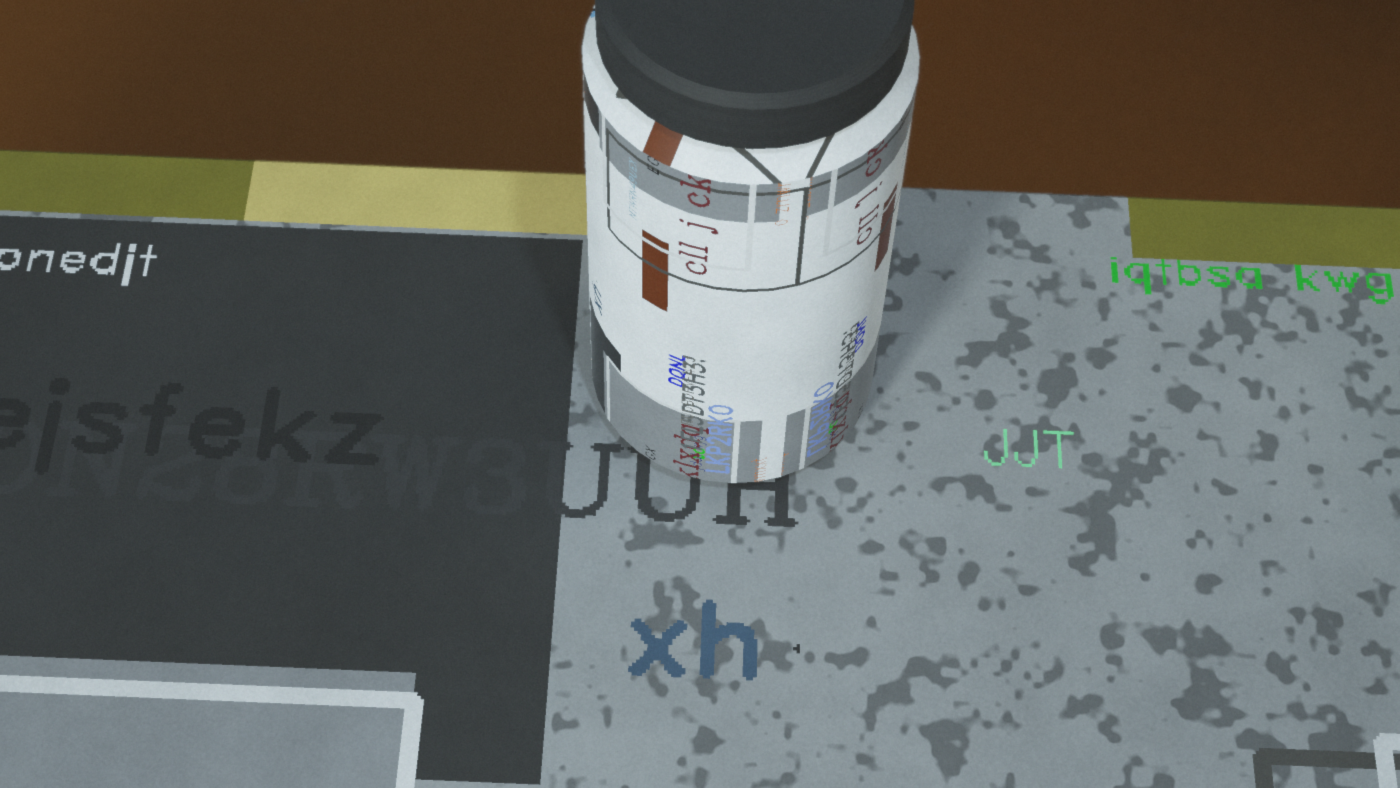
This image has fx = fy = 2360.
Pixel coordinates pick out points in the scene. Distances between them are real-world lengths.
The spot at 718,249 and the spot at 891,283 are 11.7 centimeters apart.
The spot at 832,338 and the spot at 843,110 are 7.0 centimeters apart.
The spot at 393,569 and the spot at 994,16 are 108.6 centimeters apart.
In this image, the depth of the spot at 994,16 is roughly 152.9 centimeters.
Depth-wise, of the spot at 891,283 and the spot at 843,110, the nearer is the spot at 843,110.
